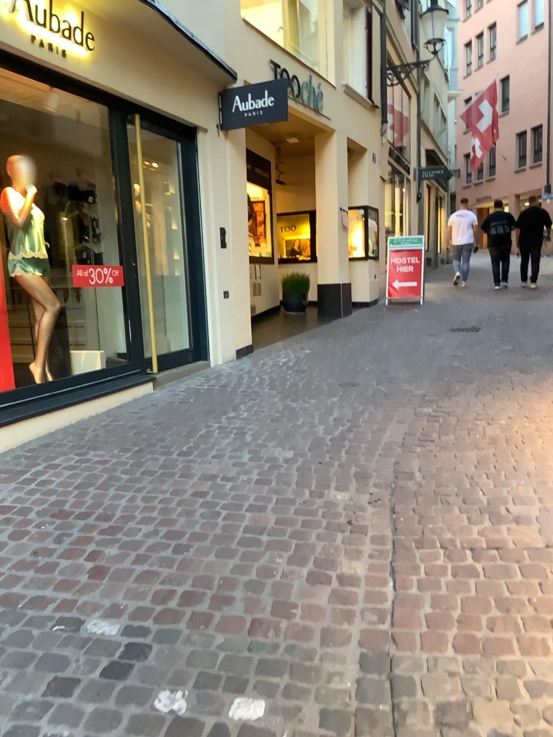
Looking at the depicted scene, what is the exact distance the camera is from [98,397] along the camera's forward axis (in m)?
4.58

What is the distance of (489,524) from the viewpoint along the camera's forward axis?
102 inches

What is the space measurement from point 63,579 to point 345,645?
109 centimetres

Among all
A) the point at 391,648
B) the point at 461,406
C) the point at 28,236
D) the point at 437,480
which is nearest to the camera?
the point at 391,648

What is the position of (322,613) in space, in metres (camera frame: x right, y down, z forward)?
(0.16, 0.86, 2.09)

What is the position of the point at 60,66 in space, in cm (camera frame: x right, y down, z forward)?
(-144, -197, 411)

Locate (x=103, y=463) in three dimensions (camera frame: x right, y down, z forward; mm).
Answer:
(-968, 582, 3465)

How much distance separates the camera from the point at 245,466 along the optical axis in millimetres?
3398

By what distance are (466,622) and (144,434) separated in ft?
8.16

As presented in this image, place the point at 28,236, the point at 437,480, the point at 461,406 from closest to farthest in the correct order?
the point at 437,480 < the point at 461,406 < the point at 28,236

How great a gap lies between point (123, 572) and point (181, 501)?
0.65m

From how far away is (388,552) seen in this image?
2457 millimetres

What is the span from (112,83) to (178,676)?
427 centimetres

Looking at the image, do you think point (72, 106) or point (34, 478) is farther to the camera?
point (72, 106)

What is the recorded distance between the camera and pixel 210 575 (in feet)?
7.59

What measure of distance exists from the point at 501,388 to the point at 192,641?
3401 mm

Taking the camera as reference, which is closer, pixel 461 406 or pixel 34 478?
pixel 34 478

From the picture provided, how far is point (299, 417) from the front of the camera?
168 inches

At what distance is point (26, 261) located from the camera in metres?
4.66

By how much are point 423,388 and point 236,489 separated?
89.4 inches

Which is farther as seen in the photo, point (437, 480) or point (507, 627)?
point (437, 480)

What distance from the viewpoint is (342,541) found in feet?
8.42

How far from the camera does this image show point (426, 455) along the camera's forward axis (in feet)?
11.4
